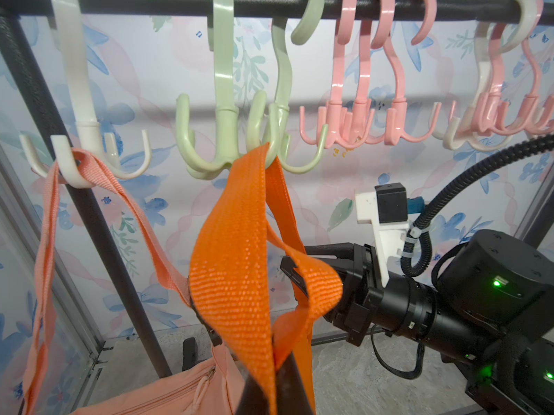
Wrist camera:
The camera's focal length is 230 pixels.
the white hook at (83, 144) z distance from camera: 6.7 inches
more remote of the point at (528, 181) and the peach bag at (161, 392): The point at (528, 181)
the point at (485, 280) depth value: 7.2 inches
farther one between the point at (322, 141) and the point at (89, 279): The point at (89, 279)
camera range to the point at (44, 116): 6.9 inches
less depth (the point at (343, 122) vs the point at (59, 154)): The point at (59, 154)
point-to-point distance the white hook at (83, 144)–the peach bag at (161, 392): 12.2 inches
